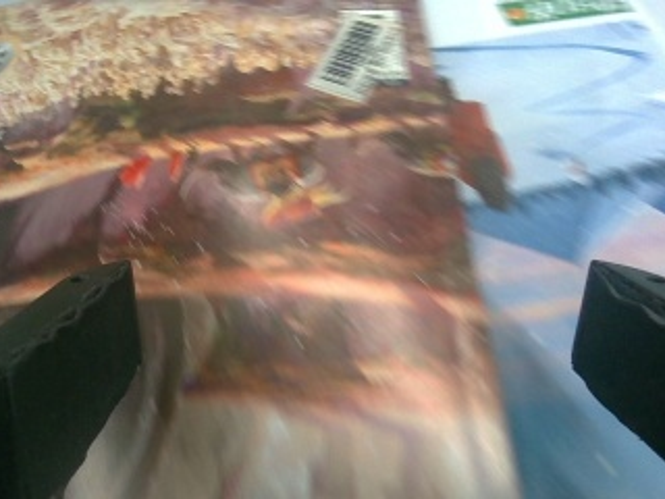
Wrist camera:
| the spot at (202, 57) behind the spot at (194, 159) (depth) | 2 cm |
| the spot at (483, 104) behind the spot at (262, 265) (depth) | 4 cm |
| the spot at (113, 88) behind the spot at (370, 179) (depth) | 2 cm |
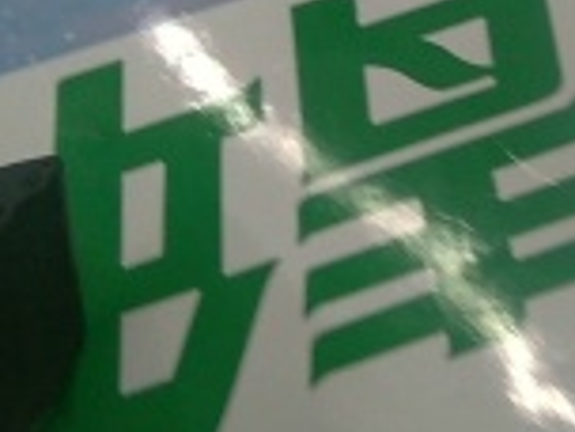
| the spot at (130, 13) behind the spot at (429, 293) (depth) | 3 cm |
